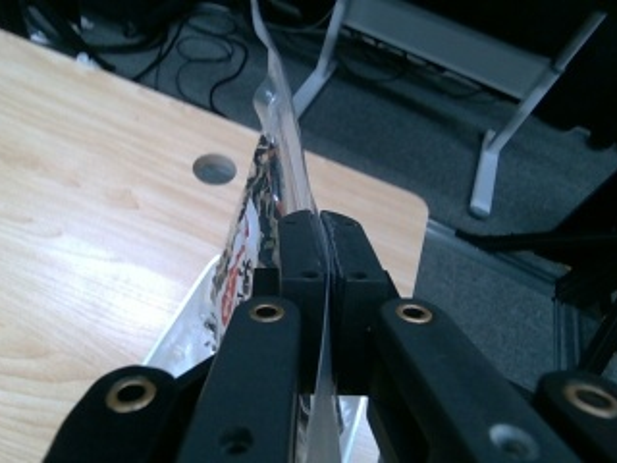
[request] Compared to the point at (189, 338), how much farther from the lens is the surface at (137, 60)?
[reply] The surface at (137, 60) is farther by 1.16 meters.
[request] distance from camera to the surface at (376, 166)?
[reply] Close to 1.46 meters.
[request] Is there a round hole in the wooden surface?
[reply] Yes, there is a round hole in the wooden surface.
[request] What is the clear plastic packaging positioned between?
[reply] The clear plastic packaging is held between the two black jaws of the gripper.
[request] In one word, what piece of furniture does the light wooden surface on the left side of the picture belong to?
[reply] Table
